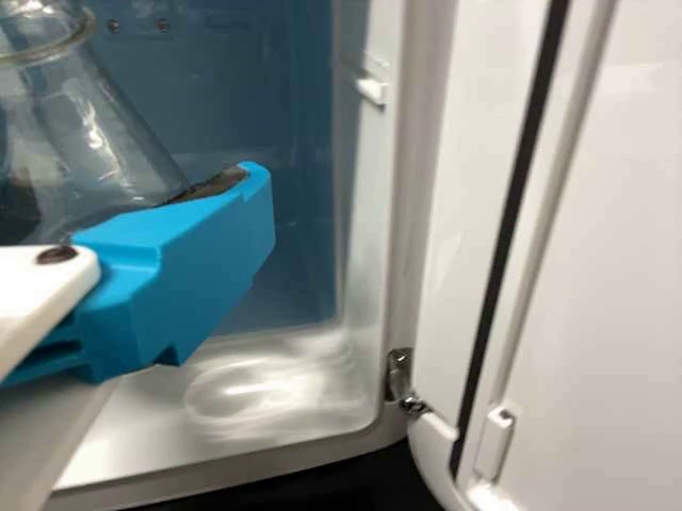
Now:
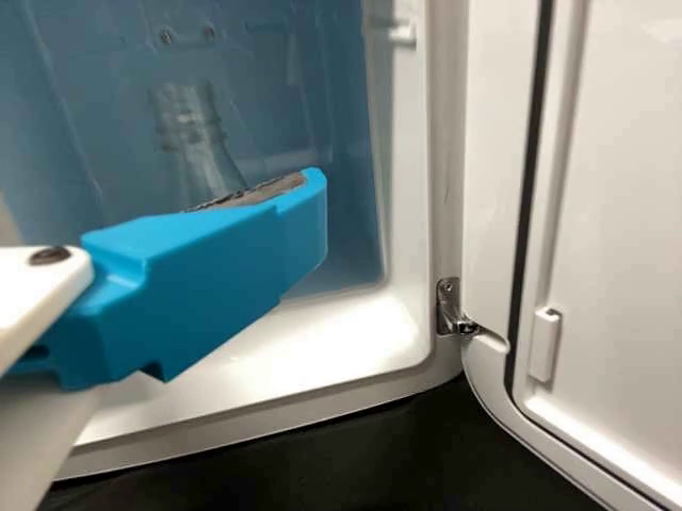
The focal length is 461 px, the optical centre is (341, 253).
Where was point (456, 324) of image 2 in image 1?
[405, 401]
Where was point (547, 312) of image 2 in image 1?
[500, 414]
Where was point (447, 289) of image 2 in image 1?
[399, 358]
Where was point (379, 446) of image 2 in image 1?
[312, 507]
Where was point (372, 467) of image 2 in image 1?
out of view
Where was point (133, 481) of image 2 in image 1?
out of view
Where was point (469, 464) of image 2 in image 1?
out of view
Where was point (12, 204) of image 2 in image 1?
out of view
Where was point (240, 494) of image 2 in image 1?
out of view
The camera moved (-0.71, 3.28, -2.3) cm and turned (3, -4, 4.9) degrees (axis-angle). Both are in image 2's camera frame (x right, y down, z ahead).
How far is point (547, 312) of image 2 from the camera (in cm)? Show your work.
Same point in image 1: (500, 414)
Lens distortion: small
With the camera's turn undone = (500, 414) rotated by (-3, 4, -4.9) degrees = (556, 430)
Parallax in y = 430 - 312 = 118 px
Pixels from centre = 430 - 253 = 177 px
Depth = (focal length * move down - pixels from centre * move ahead) / parallax = (461 * 3.28 - 177 * (-2.3)) / 118 = (1512.08 - (-407.1)) / 118 = 1919.18 / 118 = 16.3 cm
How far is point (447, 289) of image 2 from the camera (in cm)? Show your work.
Same point in image 1: (399, 358)
Lens distortion: small
With the camera's turn undone = (399, 358) rotated by (-3, 4, -4.9) degrees = (443, 378)
Parallax in y = 378 - 289 = 89 px
Pixels from centre = 378 - 253 = 125 px
Depth = (focal length * move down - pixels from centre * move ahead) / parallax = (461 * 3.28 - 125 * (-2.3)) / 89 = (1512.08 - (-287.5)) / 89 = 1799.58 / 89 = 20.2 cm
